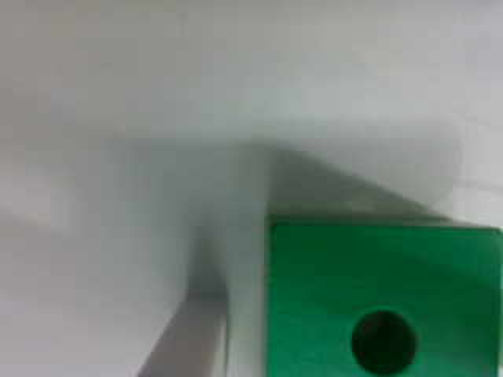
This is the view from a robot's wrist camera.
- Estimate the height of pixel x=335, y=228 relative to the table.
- Approximately 3.0 cm.
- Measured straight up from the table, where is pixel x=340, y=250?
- Approximately 3.0 cm.
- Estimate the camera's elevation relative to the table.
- Approximately 15.2 cm.
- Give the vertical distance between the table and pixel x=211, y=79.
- Approximately 0.0 cm.
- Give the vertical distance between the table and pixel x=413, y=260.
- Approximately 3.1 cm.
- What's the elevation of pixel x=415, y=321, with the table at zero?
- Approximately 3.0 cm.
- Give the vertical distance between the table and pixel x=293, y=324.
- Approximately 3.0 cm.
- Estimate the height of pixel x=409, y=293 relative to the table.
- Approximately 3.0 cm.
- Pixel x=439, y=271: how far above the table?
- Approximately 3.1 cm.
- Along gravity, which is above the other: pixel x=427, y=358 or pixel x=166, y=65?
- Pixel x=427, y=358.
